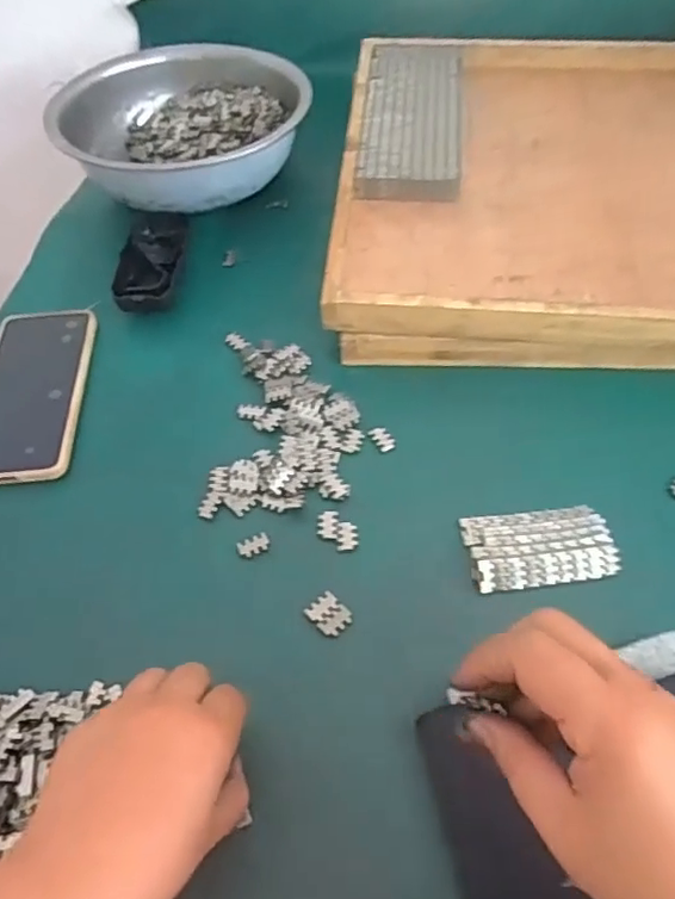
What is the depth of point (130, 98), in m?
0.61
